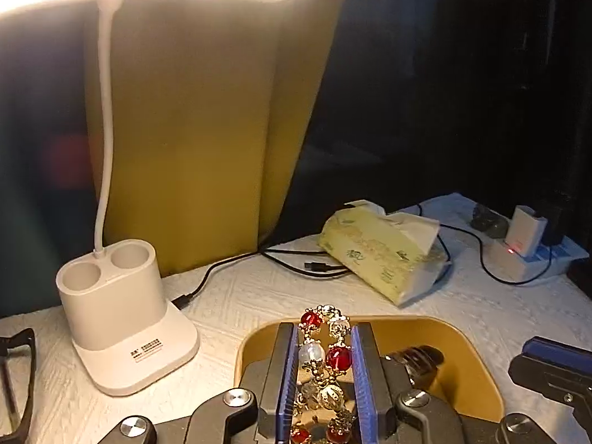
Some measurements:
Operator: Fingers open to 0.04 m. Is the yellow tissue pack too wide for them? Format: JSON
Robot: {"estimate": true}
Operator: Moving the yellow tissue pack so it sits at the gold tray near <465, 384>: farther from the camera, or closer to the camera? Format: JSON
Robot: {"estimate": "closer"}
Operator: Moving the yellow tissue pack toward the gold tray near <465, 384>: up or down, as seen in the picture? Format: JSON
Robot: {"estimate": "down"}
